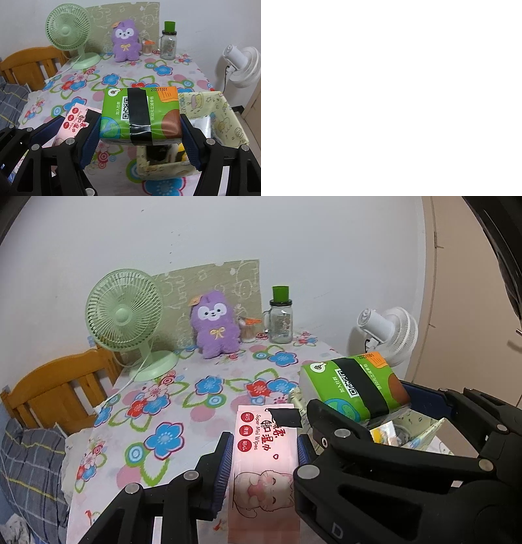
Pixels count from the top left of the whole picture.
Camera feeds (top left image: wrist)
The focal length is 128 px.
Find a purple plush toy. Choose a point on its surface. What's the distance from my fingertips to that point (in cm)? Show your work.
Where the fingertips would meet: at (141, 118), depth ≈ 12.9 cm
Purple plush toy: at (125, 43), depth ≈ 58.3 cm
Forward = object depth - fingertip depth = 58.3 - 12.9 = 45.4 cm
Right of the fingertips ≈ -7.4 cm
Down from the fingertips ≈ -22.2 cm
Total distance = √(forward² + right² + down²) = √(45.4² + (-7.4)² + (-22.2)²) = 51.1 cm
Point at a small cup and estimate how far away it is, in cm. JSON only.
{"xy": [146, 48], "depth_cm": 64.1}
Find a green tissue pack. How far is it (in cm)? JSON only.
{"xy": [140, 114], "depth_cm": 10.7}
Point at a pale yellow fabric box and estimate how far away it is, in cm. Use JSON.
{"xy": [230, 116], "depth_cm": 20.7}
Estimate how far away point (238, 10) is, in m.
0.555
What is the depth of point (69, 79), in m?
0.512
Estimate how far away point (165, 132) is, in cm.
9.6
